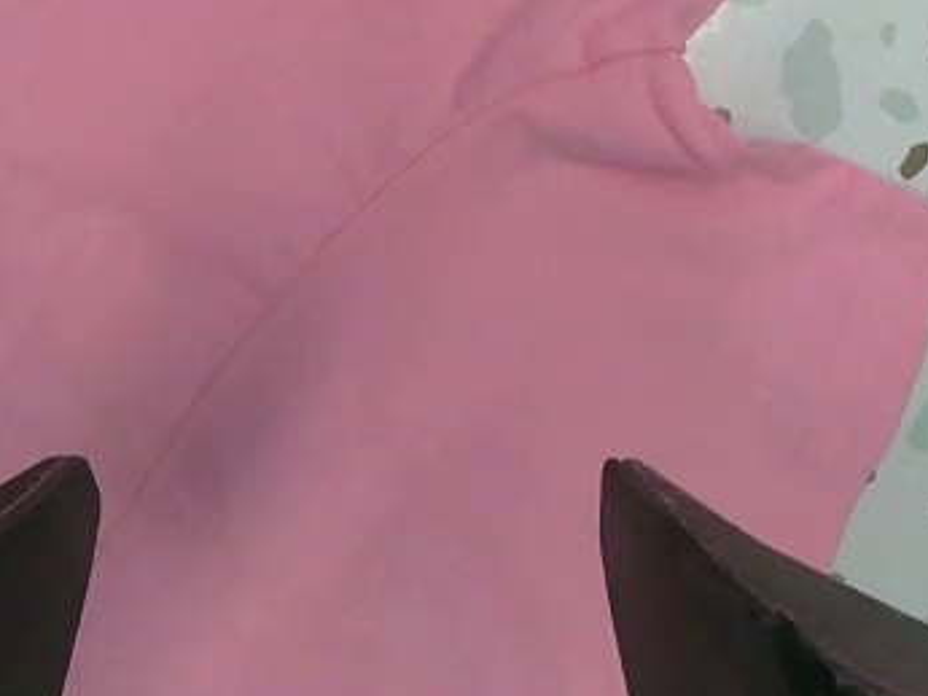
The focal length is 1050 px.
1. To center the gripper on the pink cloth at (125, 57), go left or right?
left
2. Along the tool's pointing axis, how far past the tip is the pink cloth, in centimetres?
10.5 cm
